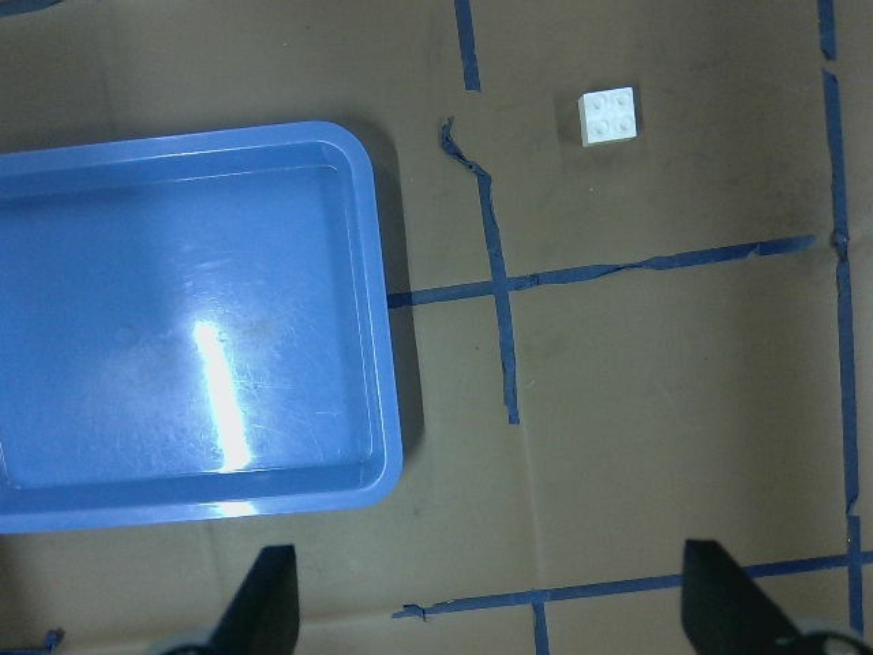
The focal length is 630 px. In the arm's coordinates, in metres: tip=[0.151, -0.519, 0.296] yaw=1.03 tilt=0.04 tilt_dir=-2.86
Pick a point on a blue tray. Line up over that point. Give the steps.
Blue tray: pixel (198, 369)
Where the gripper would land: (471, 373)
Offset right in the picture ≈ -0.200 m
Offset up in the picture ≈ 0.007 m
Picture right, in the arm's axes = (cos(yaw), sin(yaw)) = (cos(1.03), sin(1.03)) = (0.515, 0.857)
Picture up, in the arm's axes = (-sin(yaw), cos(yaw)) = (-0.857, 0.515)
Move = offset right × picture right + offset up × picture up = -0.200 × (0.515, 0.857) + 0.007 × (-0.857, 0.515) = (-0.109, -0.168) m
New position = tip + move = (0.151, -0.519) + (-0.109, -0.168) = (0.042, -0.687) m
Length of the move = √((-0.109)² + (-0.168)²) = 0.200 m
Already lined up (within 0.02 m)? 0.200 ≥ 0.02, so no
